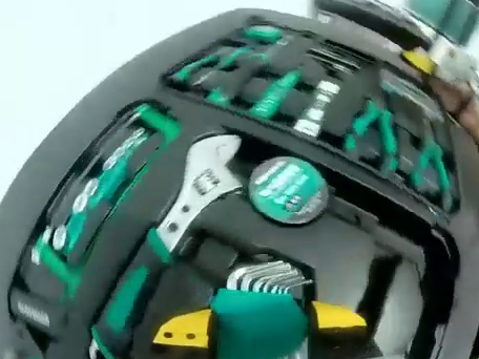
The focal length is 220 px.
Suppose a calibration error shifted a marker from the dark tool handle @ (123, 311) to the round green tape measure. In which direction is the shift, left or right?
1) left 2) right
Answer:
2) right
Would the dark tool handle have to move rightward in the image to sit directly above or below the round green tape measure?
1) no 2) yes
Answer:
2) yes
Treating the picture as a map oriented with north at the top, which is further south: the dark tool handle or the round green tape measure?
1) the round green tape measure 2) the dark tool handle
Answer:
2) the dark tool handle
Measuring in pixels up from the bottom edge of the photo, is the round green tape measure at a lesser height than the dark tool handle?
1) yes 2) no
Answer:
2) no
